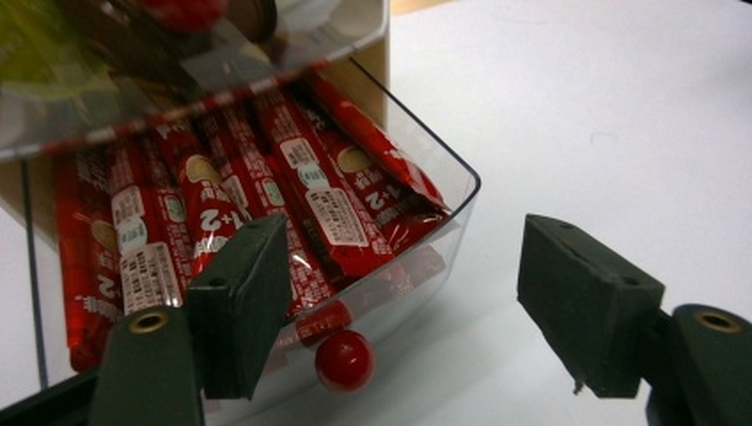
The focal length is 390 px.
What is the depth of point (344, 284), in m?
0.122
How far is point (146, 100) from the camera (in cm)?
10.1
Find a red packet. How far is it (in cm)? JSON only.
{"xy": [87, 235], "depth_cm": 11.6}
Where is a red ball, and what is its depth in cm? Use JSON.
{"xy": [346, 350], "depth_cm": 11.4}
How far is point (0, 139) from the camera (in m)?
0.093
